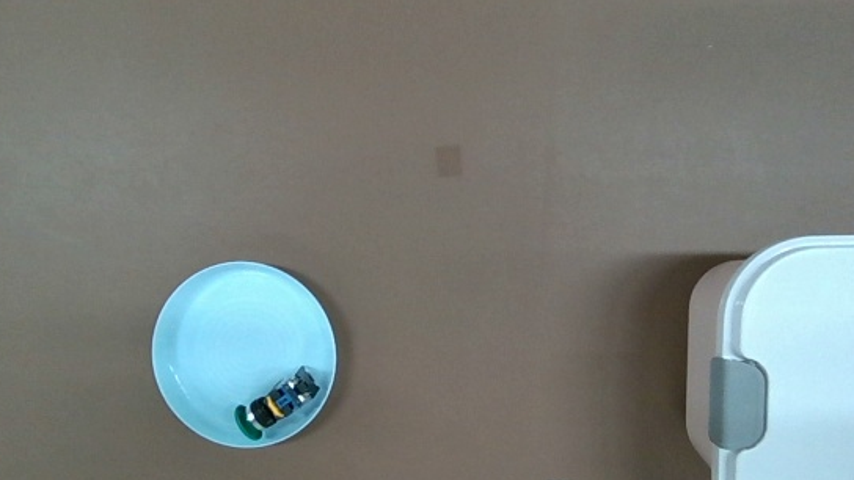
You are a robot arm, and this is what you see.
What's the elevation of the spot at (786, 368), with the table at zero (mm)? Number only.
155

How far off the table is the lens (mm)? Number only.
594

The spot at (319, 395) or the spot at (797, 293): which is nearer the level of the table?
spot at (319, 395)

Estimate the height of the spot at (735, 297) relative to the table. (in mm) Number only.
147

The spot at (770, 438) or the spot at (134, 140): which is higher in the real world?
spot at (770, 438)

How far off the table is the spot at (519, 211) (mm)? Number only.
0

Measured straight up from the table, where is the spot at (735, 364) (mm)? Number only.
155

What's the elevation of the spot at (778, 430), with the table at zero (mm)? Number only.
155

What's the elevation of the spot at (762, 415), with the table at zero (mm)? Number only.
155

